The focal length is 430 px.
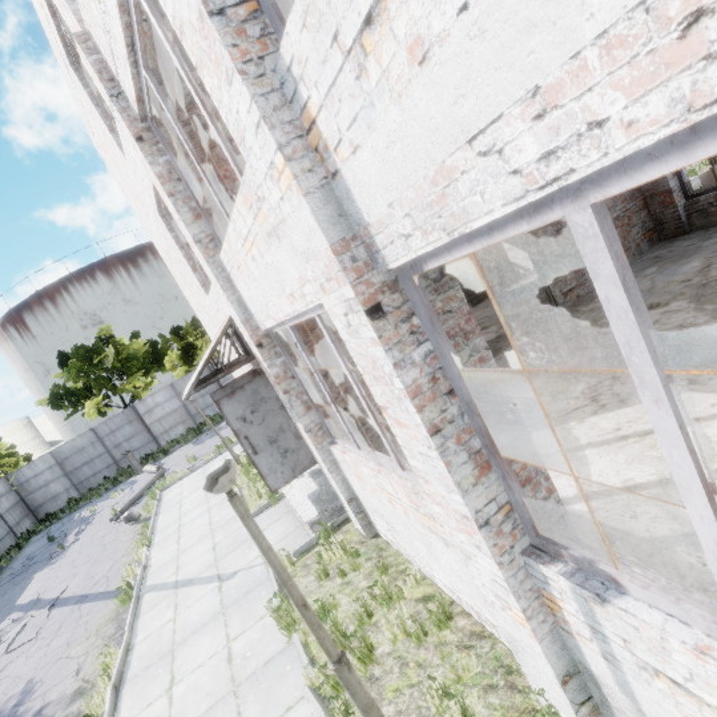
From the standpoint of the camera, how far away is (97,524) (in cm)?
1823

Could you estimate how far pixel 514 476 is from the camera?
116 inches

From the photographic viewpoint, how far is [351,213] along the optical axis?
8.41 ft

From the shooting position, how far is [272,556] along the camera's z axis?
135 inches

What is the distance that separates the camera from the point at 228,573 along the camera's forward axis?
8704 millimetres

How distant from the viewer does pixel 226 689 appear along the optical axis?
5.74 metres

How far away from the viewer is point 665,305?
759 cm

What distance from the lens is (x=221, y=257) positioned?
6.39m

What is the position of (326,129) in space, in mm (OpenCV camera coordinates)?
(-179, -1228, 2330)

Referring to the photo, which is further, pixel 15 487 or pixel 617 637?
pixel 15 487

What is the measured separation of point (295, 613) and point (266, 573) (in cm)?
173

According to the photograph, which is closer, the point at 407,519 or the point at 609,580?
the point at 609,580

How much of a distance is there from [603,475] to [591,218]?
3785 millimetres

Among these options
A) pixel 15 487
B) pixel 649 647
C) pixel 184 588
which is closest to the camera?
pixel 649 647

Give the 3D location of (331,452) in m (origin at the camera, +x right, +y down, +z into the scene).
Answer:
(-0.47, 1.62, 7.20)

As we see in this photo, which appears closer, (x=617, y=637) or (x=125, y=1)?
(x=617, y=637)

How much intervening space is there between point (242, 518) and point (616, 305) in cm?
296

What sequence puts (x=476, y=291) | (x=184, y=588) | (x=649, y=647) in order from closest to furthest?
(x=649, y=647), (x=184, y=588), (x=476, y=291)

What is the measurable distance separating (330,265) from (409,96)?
1127 mm

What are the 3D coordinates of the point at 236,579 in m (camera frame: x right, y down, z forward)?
(-2.50, 4.49, 8.36)

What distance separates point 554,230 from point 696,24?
9973 millimetres

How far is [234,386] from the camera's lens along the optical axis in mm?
10254

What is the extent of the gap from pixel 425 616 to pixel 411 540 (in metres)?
0.91
